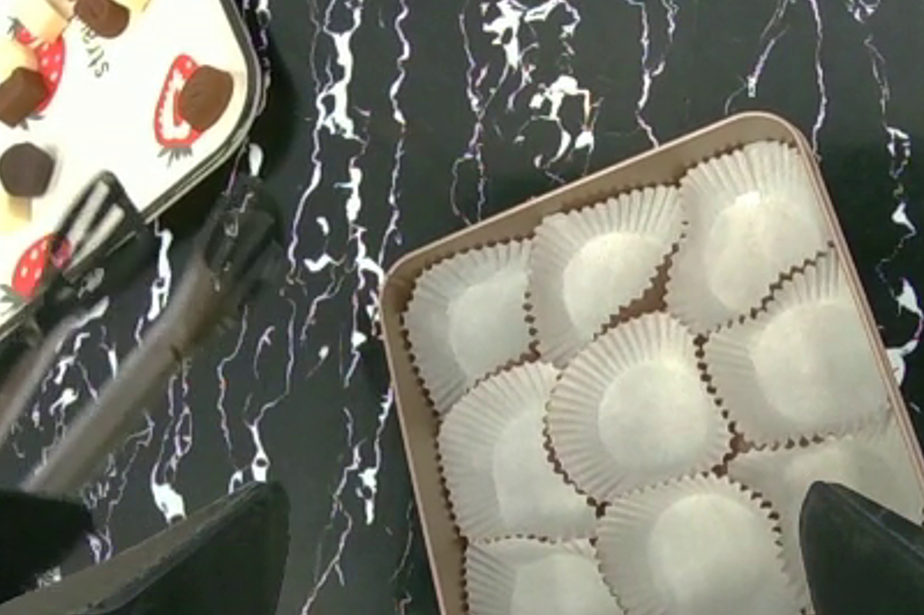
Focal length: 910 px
Would cropping away the left half of the photo leave the dark brown chocolate at column 206, row 95 in it?
no

If this image were rotated 180 degrees, which side of the gripper would the dark brown chocolate at column 206, row 95 be on, right or left?
right

